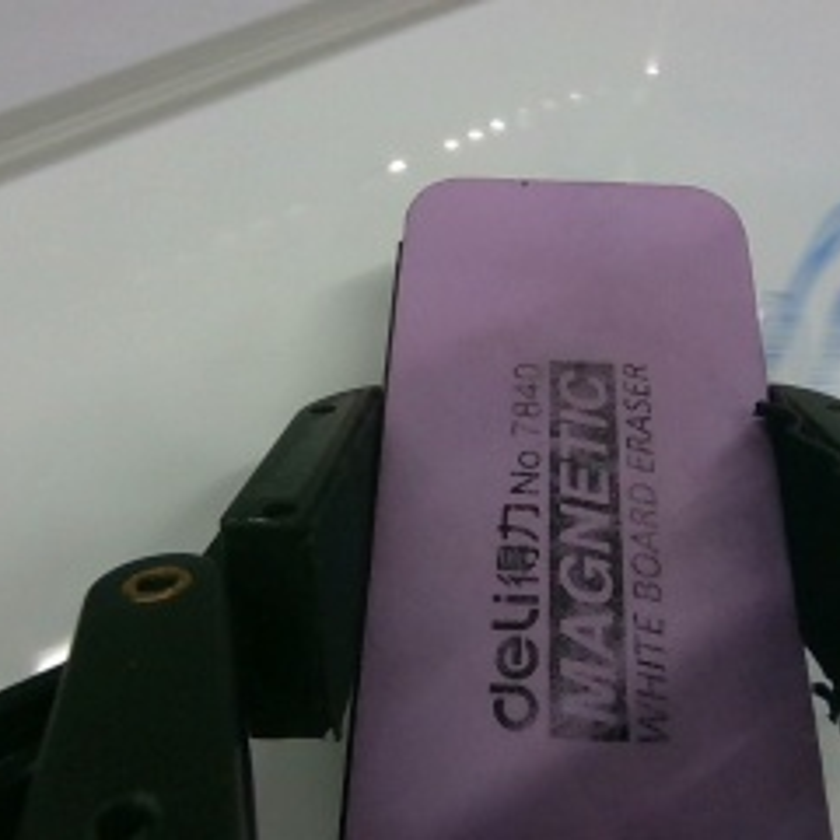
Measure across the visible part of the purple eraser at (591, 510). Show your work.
Physical span ≈ 4.4 cm
Endpoints: (379, 510), (778, 510)
Span in the image = 778 - 379 = 399 px
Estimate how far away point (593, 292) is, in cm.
9.6
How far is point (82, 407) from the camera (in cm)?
12.9
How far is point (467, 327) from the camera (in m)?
0.094
